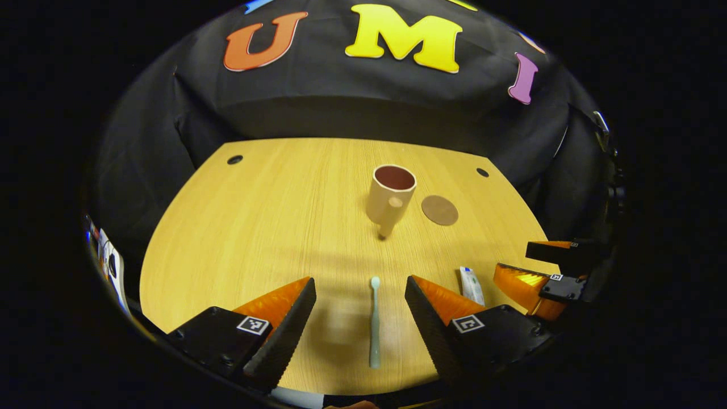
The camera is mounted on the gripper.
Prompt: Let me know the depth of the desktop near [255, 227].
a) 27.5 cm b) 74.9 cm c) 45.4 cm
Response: a)

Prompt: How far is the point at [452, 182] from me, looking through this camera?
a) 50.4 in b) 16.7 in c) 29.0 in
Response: b)

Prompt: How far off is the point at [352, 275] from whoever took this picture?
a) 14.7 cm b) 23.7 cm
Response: b)

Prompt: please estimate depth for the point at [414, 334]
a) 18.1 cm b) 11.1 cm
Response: a)

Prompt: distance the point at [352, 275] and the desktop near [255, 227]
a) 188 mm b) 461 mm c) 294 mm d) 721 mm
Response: a)

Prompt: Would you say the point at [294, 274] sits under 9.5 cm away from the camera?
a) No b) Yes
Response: a)

